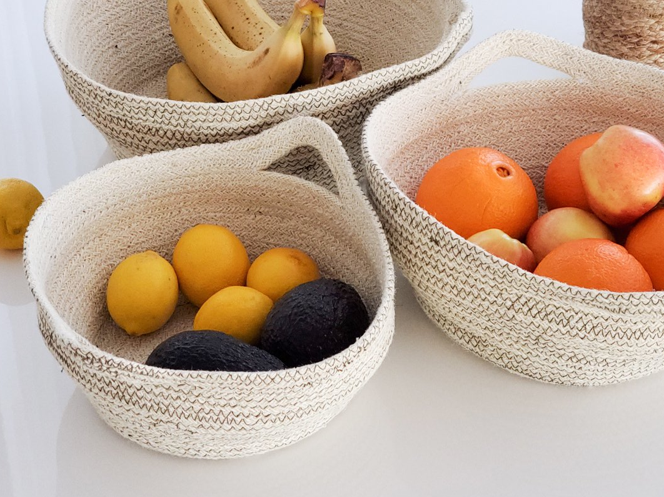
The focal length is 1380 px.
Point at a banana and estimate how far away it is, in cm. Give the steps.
Location: (231, 58)
Edges: (171, 27), (300, 71)
Size in pixels = √((300 - 171)² + (71 - 27)²) = 136 px
Actual size ≈ 11.2 cm
Depth = focal length · actual size / size in pixels = 1380 · 11.2 / 136 = 113.6 cm
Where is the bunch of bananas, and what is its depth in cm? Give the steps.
Location: (248, 42)
Edges: (172, 30), (360, 64)
Size in pixels = √((360 - 172)² + (64 - 30)²) = 191 px
Actual size ≈ 16.0 cm
Depth = focal length · actual size / size in pixels = 1380 · 16.0 / 191 = 115.6 cm
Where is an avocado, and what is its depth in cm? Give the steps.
Location: (210, 354)
Edges: (151, 352), (279, 359)
Size in pixels = √((279 - 151)² + (359 - 352)²) = 128 px
Actual size ≈ 7.8 cm
Depth = focal length · actual size / size in pixels = 1380 · 7.8 / 128 = 84.1 cm
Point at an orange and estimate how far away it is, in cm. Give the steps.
Location: (479, 193)
Edges: (421, 181), (537, 206)
Size in pixels = √((537 - 421)² + (206 - 181)²) = 119 px
Actual size ≈ 8.1 cm
Depth = focal length · actual size / size in pixels = 1380 · 8.1 / 119 = 93.9 cm
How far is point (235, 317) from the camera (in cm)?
90.9
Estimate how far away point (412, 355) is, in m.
0.94
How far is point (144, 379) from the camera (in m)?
0.80
